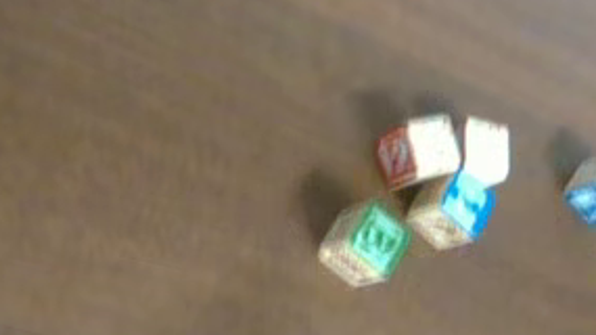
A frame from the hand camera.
the spot at (329, 256) distance to camera (inches):
14.9
the spot at (237, 80) distance from the spot at (511, 208) (inches):
7.8
point-to-point distance the spot at (565, 147)–the spot at (28, 281) (inches):
14.5
extra depth of the spot at (237, 80) over the spot at (30, 298) (inches):
3.5
the spot at (28, 281) z-depth (inches):
12.0
